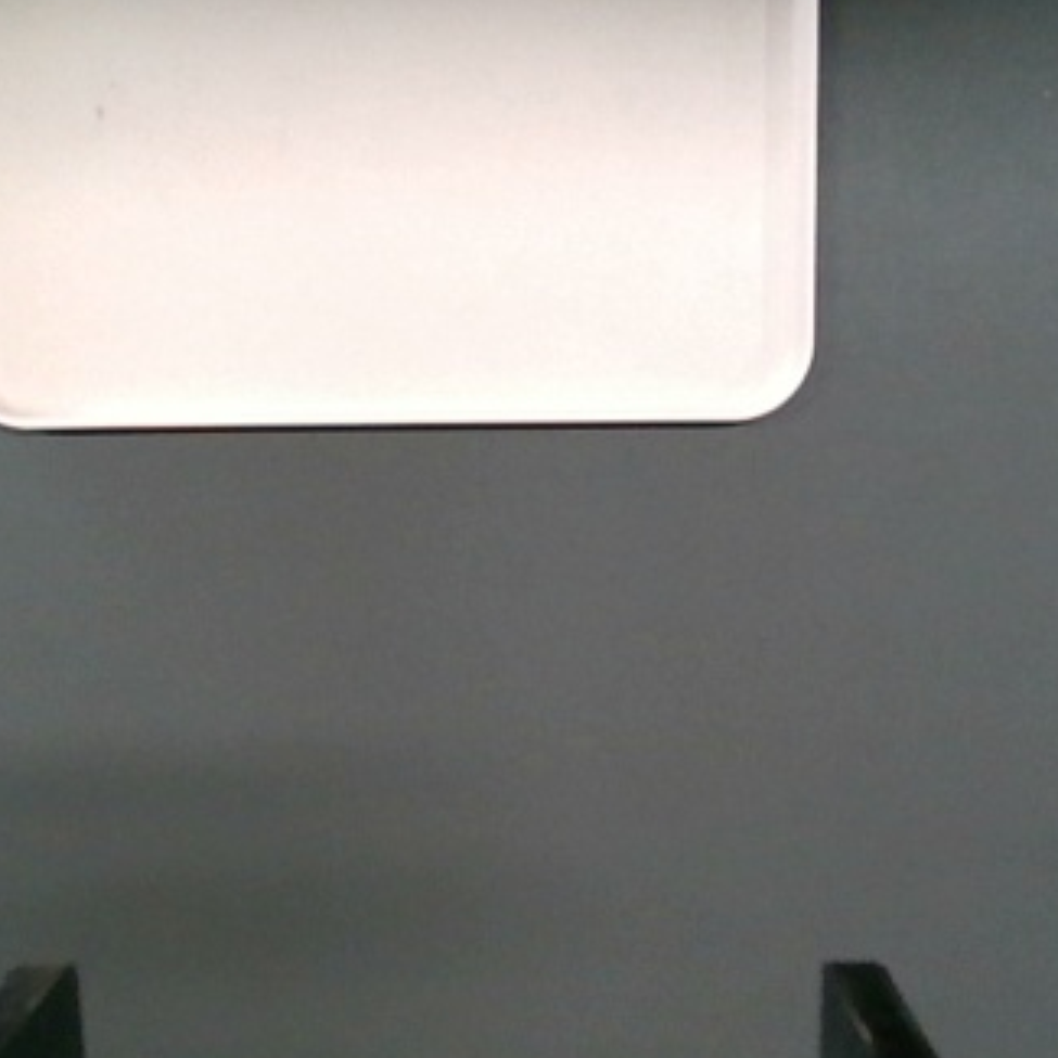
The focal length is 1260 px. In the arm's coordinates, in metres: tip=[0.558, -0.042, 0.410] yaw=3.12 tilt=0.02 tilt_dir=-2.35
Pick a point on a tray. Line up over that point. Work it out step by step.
Tray: at (375, 395)
Where the gripper would land: (486, 572)
Gap right in the picture ≈ -0.046 m
Gap up in the picture ≈ 0.079 m
Picture right, in the arm's axes = (cos(yaw), sin(yaw)) = (cos(3.12), sin(3.12)) = (-1.000, 0.022)
Picture up, in the arm's axes = (-sin(yaw), cos(yaw)) = (-0.022, -1.000)
Move = gap right × picture right + gap up × picture up = -0.046 × (-1.000, 0.022) + 0.079 × (-0.022, -1.000) = (0.044, -0.080) m
New position = tip + move = (0.558, -0.042) + (0.044, -0.080) = (0.602, -0.122) m
Distance to move = √(0.044² + (-0.080)²) = 0.091 m
Lined up already (within 0.02 m)? 0.091 ≥ 0.02, so no
